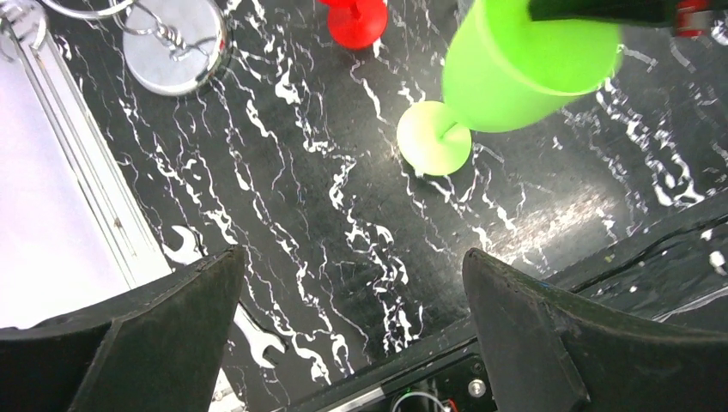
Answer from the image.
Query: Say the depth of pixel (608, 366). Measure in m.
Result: The camera is 0.064 m from pixel (608, 366).
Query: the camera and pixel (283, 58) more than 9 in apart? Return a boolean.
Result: True
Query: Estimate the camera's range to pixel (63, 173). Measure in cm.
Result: Looks like 55.1 cm.
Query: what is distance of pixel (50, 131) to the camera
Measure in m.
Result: About 0.558 m from the camera.
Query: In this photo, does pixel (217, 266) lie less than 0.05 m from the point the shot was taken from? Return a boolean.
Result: False
